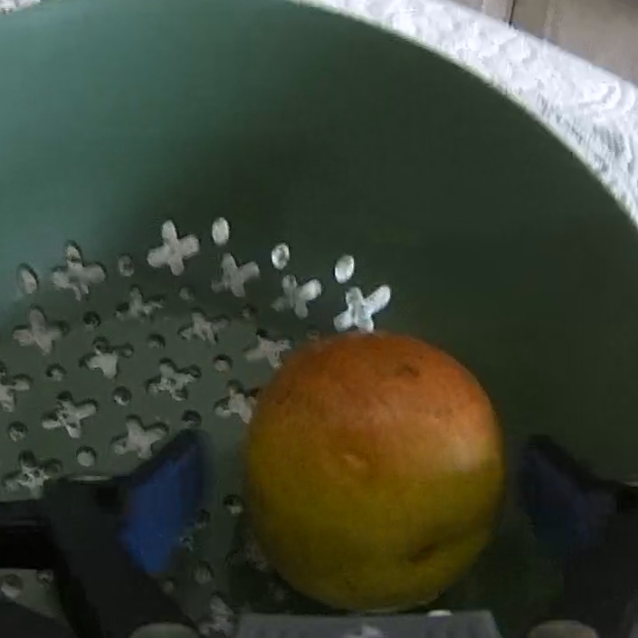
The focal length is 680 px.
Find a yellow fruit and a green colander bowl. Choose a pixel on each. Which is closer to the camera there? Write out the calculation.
Yellow fruit: at (373, 468), depth ~ 11.3 cm
Green colander bowl: at (66, 240), depth ~ 18.4 cm
Comparison: 11.3 < 18.4
Closer: yellow fruit
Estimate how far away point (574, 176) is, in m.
0.166
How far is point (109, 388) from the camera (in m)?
0.178
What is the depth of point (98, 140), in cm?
17.3
